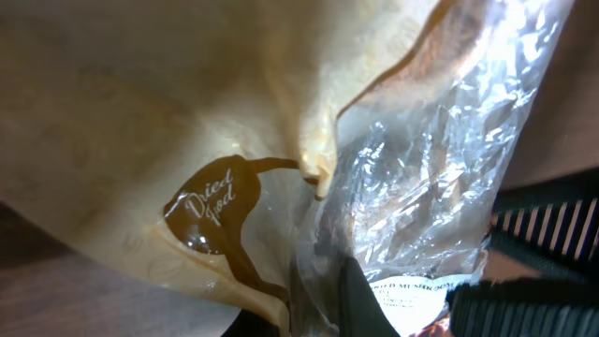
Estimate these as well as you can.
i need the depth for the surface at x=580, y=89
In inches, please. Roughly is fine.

5 inches.

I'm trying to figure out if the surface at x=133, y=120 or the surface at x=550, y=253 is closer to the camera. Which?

The surface at x=133, y=120.

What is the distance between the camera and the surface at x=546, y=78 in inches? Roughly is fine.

5 inches.

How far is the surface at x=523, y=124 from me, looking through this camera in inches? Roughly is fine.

5 inches.

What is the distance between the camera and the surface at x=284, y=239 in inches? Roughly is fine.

4 inches.

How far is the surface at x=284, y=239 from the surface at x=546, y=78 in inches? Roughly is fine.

5 inches.

